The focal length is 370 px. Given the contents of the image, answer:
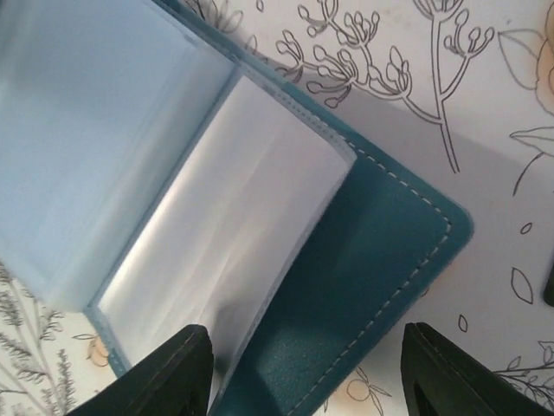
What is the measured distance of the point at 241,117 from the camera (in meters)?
0.108

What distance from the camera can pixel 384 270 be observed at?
9.9 cm

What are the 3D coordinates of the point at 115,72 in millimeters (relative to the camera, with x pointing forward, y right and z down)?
(115, -48, -40)

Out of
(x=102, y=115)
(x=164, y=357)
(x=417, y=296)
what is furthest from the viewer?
(x=102, y=115)

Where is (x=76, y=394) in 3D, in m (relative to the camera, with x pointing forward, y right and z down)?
(0.142, -0.074, 0.070)

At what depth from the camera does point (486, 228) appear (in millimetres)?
91

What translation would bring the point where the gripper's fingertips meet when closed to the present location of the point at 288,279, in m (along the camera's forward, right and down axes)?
(0.013, -0.005, -0.014)

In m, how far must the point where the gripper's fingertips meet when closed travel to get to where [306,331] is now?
0.011

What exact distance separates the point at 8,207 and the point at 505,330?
0.159 meters

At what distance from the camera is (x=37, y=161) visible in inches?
5.00

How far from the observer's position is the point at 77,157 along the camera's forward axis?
12.1 centimetres

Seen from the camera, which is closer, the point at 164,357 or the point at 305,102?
the point at 164,357

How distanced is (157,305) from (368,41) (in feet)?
0.322

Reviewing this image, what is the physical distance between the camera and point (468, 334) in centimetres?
9.5

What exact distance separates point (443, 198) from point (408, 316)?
3.4 centimetres

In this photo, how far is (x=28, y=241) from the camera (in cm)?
12.8

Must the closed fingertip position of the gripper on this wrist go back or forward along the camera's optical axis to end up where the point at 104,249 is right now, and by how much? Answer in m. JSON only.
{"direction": "forward", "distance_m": 0.027}

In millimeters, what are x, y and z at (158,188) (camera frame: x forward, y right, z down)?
(119, -37, -6)

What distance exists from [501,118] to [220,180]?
0.253ft

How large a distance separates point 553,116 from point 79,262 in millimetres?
139

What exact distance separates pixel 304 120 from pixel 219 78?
0.027 m

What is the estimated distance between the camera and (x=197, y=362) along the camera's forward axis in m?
0.086

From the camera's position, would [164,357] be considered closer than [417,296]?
Yes

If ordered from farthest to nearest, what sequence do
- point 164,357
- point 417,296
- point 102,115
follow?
1. point 102,115
2. point 417,296
3. point 164,357

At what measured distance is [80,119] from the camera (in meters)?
0.120

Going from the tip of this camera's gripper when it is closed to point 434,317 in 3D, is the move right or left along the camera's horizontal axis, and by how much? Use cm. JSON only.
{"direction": "right", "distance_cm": 3.4}

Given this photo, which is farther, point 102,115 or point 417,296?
point 102,115
